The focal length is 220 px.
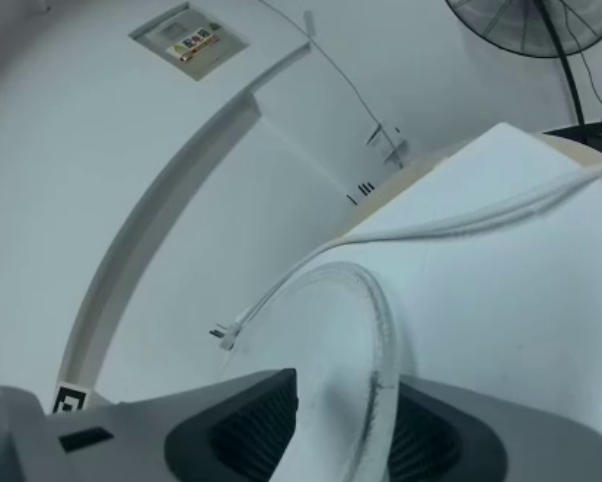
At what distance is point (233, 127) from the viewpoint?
119.8 cm

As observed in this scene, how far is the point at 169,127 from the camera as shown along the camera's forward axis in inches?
36.39

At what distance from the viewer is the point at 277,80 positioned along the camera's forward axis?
1230 millimetres

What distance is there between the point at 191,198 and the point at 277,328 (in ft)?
3.54

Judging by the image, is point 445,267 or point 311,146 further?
point 311,146

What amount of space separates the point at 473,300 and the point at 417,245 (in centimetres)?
5.5

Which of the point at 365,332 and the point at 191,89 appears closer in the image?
the point at 365,332

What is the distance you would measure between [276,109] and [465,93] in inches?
46.11

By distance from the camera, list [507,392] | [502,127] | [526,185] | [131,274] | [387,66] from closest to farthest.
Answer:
[507,392] < [526,185] < [502,127] < [131,274] < [387,66]

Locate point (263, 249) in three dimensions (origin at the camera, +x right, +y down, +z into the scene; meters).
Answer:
(-0.208, 0.046, 1.210)

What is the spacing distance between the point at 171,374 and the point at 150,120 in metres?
1.20

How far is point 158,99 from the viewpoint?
901 mm

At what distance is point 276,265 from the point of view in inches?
48.53

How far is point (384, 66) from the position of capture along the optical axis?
119.0cm

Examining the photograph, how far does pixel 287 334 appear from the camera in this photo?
0.16 meters

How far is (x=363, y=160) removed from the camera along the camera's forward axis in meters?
1.47

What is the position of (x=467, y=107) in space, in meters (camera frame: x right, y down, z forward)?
(1.016, -0.902, 1.069)

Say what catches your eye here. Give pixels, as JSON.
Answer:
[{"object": "plate", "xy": [321, 379]}]
